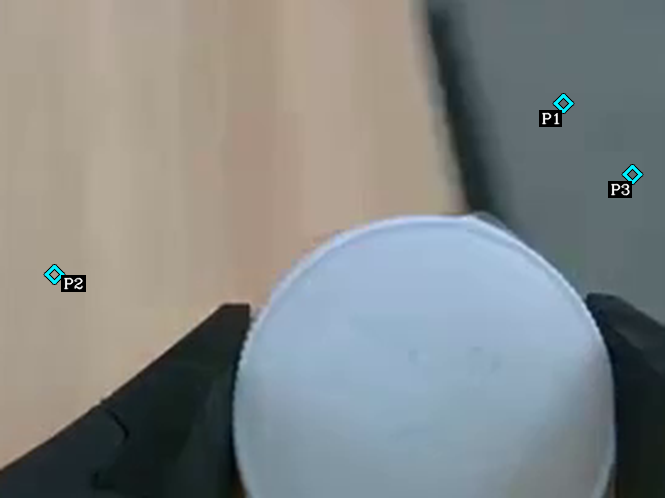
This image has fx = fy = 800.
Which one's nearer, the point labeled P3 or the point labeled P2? the point labeled P2
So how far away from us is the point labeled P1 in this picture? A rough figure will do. 149 cm
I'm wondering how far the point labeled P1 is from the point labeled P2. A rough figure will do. 141 cm
